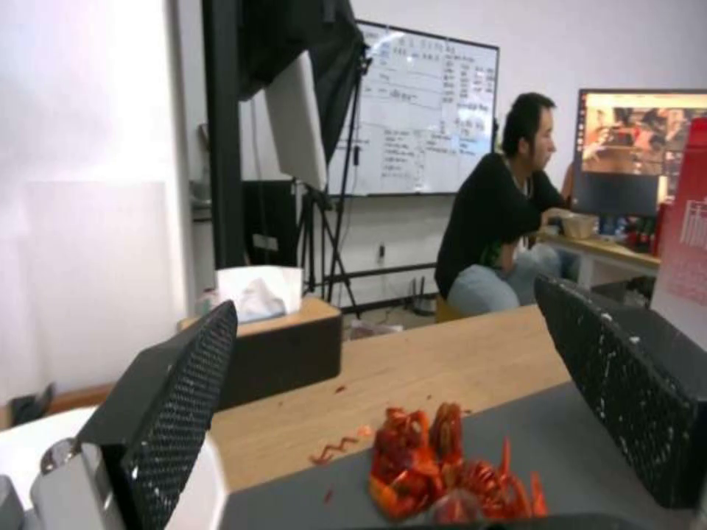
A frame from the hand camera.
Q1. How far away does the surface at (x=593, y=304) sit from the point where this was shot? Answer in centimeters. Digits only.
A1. 9

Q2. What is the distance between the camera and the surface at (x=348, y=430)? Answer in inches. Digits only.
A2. 18

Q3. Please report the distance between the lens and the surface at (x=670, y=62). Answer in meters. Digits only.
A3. 3.79

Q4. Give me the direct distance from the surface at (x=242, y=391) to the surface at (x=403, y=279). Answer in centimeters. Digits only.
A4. 272

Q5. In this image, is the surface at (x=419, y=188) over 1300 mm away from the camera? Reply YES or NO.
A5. YES

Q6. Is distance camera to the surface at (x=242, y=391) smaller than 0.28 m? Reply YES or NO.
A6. NO

